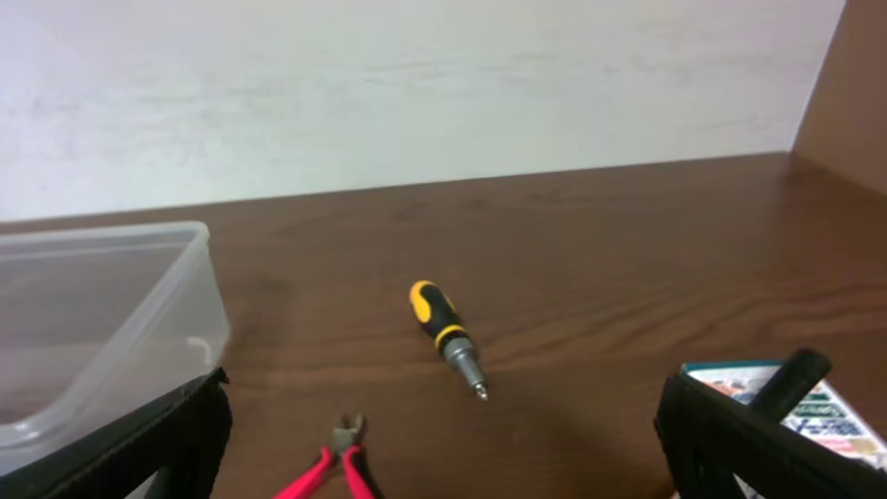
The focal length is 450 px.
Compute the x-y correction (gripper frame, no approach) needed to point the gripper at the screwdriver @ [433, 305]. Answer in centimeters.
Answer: Left: 0.7 cm, down: 11.6 cm.
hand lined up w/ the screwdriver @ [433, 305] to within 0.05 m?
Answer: No
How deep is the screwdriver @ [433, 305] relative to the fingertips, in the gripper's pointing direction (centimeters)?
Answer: Approximately 22.9 cm.
